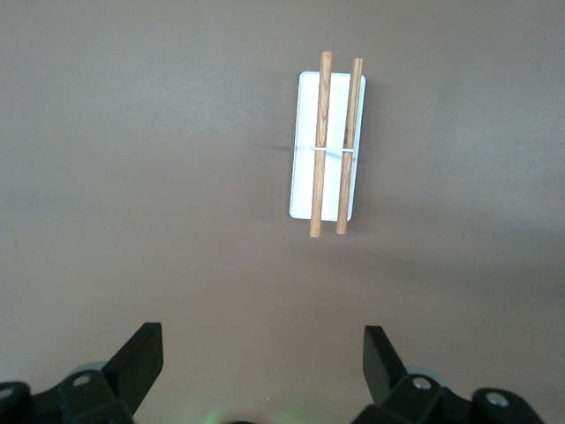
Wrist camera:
**I want to know how far pixel x=521, y=175 is from the camera.**
56.6cm.

**Estimate how far pixel x=521, y=175 lies from pixel x=389, y=307 in the physical scene.**
31.6cm.

**Camera-to-pixel x=183, y=206 range?**
60.4cm.

